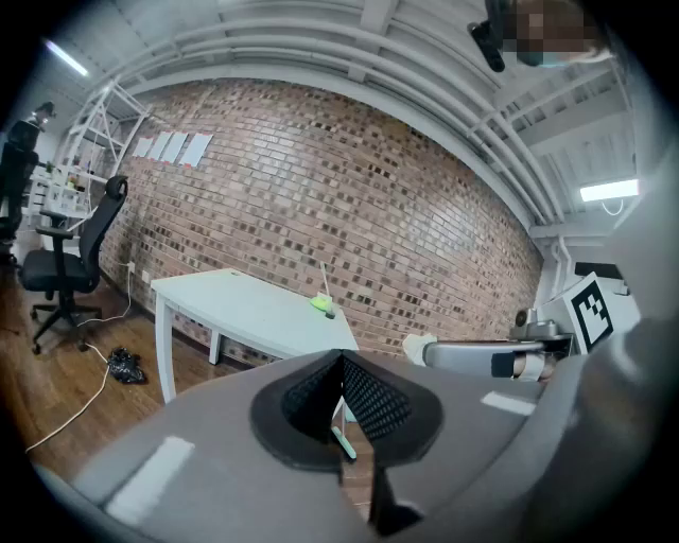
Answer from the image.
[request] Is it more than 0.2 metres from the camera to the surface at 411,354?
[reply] no
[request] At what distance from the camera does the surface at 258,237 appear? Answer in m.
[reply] 0.966
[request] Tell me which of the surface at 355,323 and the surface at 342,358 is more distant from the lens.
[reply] surface at 355,323
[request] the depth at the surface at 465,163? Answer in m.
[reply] 1.132
